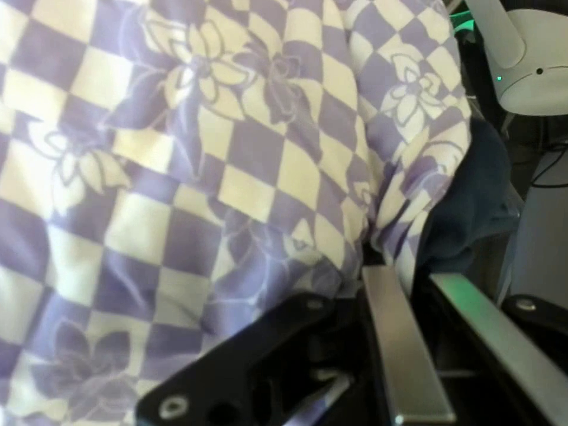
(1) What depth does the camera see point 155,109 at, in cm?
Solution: I'd estimate 12 cm.
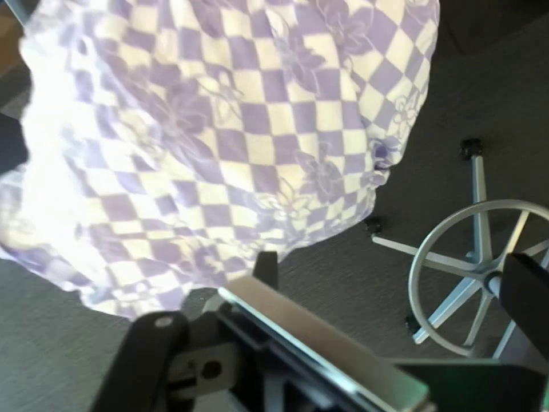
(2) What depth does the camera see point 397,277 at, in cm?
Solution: I'd estimate 149 cm.
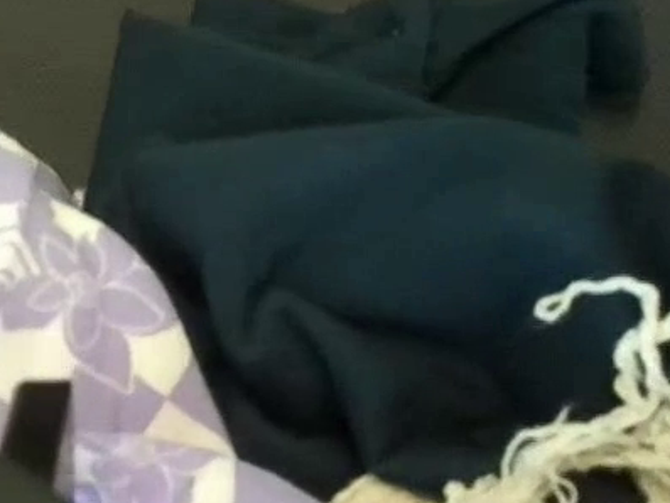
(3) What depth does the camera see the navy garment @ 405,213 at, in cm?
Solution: I'd estimate 21 cm.
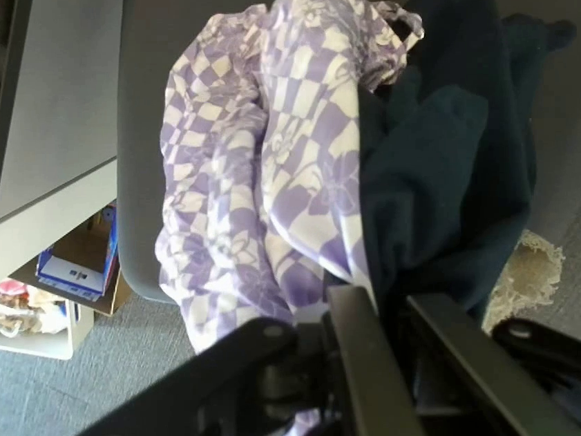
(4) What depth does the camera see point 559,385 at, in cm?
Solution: I'd estimate 11 cm.
